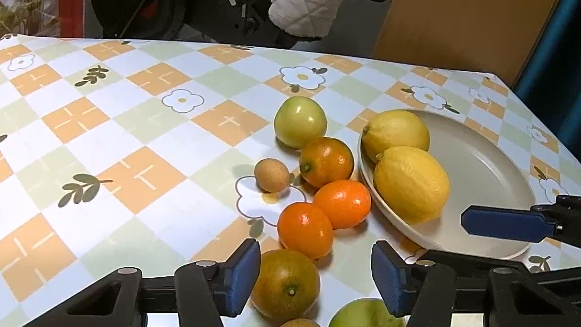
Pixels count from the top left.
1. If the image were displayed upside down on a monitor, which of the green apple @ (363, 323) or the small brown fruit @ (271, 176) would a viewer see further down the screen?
the small brown fruit
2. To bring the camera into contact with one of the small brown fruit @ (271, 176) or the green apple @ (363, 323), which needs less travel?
the green apple
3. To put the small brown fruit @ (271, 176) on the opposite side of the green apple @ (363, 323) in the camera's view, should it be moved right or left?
right
